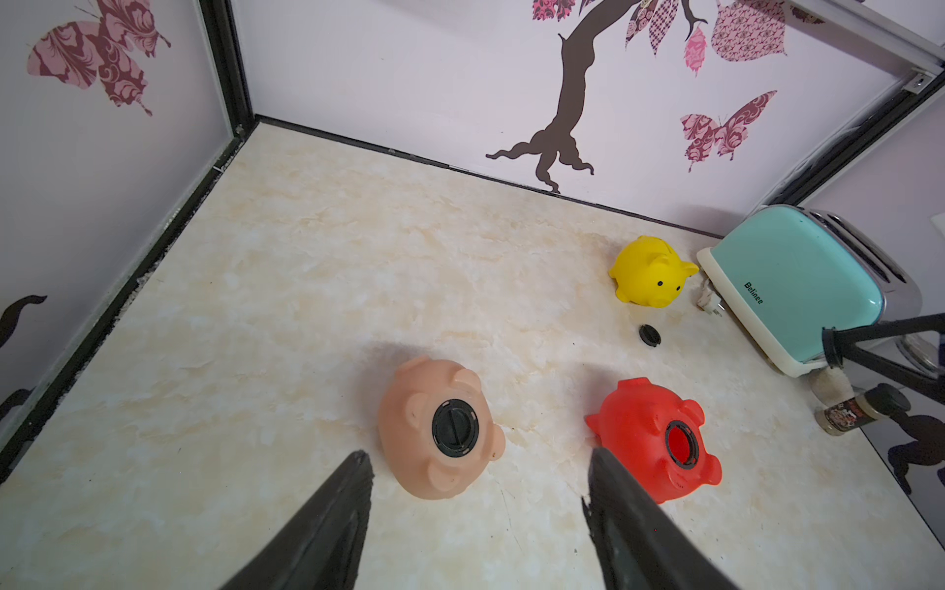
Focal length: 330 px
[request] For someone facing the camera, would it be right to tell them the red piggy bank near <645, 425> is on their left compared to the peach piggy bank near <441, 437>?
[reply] Yes
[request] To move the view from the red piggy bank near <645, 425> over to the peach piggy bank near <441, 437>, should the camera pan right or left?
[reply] Left
